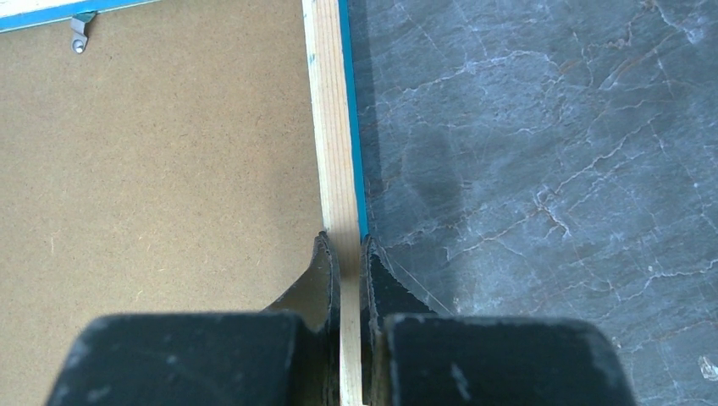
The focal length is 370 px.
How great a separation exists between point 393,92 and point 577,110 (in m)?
0.07

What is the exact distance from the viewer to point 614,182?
146 millimetres

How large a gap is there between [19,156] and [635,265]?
0.928 ft

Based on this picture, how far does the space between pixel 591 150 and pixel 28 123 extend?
0.839 ft

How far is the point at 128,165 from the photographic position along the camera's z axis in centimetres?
17.1

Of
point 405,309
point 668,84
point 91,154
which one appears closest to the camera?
point 405,309

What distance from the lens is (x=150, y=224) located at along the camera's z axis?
0.563 ft

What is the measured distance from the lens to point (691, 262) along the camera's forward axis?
0.14 m

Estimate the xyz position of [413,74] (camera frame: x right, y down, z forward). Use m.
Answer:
(0.024, -0.056, 0.156)

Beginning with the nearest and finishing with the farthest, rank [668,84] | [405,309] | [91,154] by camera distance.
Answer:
[405,309] → [668,84] → [91,154]

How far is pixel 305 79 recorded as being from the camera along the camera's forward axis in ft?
0.52

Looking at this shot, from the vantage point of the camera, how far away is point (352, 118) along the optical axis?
0.15 metres

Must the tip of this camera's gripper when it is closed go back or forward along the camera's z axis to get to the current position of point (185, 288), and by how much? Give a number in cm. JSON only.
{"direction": "forward", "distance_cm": 2.3}

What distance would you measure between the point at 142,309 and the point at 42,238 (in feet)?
0.20

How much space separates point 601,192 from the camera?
14.6 centimetres

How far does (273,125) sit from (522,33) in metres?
0.11

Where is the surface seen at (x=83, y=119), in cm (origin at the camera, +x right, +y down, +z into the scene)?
(-13.0, -4.0, 17.2)

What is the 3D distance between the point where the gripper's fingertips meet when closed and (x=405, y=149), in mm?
47

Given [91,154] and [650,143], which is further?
[91,154]

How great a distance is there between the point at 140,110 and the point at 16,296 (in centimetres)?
11.7

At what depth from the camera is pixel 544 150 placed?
5.87 inches

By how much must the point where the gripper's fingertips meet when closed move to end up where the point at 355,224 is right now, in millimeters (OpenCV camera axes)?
(1, -9, -5)

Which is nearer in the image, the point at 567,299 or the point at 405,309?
the point at 405,309

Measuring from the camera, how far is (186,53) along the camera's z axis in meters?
0.16

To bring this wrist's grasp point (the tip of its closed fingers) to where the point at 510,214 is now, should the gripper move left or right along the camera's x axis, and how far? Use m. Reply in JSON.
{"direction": "right", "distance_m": 0.066}

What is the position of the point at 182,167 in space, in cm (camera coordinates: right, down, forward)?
(-8.0, -1.7, 16.8)

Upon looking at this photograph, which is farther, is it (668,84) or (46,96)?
(46,96)
